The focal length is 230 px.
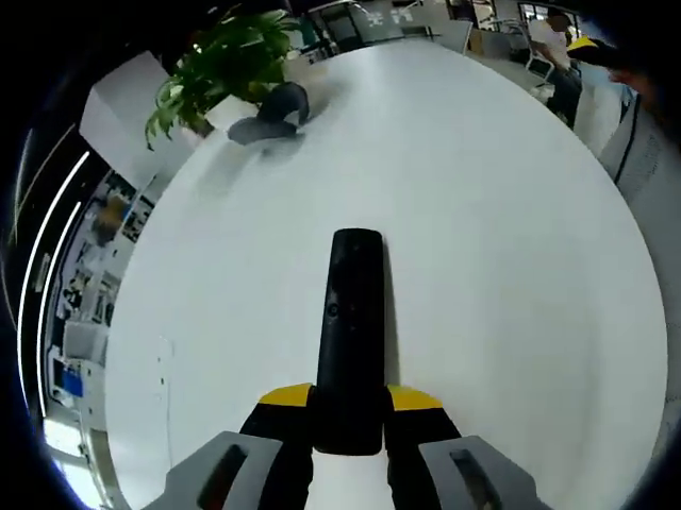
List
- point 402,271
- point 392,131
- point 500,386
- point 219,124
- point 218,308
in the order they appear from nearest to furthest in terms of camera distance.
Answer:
point 500,386 → point 402,271 → point 218,308 → point 392,131 → point 219,124

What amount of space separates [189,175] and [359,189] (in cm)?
60.7

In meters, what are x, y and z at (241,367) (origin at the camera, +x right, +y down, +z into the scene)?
(-0.099, 0.085, 0.170)

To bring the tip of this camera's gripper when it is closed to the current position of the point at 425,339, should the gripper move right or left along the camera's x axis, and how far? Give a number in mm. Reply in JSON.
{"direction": "right", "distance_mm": 50}

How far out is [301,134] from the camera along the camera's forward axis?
320mm

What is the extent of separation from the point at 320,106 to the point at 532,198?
1.351ft

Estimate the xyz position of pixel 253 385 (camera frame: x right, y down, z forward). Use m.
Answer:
(-0.082, 0.095, 0.159)

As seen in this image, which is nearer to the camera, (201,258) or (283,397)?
(283,397)

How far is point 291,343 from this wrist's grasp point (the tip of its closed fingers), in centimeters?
6.1

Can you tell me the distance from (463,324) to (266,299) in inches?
6.35

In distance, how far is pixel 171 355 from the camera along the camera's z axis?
0.210 m

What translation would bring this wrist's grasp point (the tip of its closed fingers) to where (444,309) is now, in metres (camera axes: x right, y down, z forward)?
(0.064, -0.025, 0.015)

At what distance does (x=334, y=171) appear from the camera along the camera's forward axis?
23.8cm

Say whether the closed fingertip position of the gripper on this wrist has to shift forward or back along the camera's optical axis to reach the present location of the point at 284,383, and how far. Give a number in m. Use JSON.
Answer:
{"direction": "forward", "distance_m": 0.028}

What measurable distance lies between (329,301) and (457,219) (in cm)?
11.9

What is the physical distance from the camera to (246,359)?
0.563 feet

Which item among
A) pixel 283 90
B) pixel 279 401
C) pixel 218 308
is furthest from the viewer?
pixel 283 90

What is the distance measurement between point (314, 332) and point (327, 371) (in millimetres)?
53

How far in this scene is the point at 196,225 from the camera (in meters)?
0.316

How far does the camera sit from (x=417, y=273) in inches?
6.16

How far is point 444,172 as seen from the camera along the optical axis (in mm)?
189

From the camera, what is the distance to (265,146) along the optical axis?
353 mm

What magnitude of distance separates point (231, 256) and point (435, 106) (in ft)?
1.141

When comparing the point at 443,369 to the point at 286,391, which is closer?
the point at 286,391

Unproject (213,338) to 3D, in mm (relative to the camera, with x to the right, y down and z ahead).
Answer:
(-144, 69, 195)

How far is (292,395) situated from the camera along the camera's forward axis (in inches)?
3.47

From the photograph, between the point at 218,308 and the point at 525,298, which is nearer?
the point at 525,298
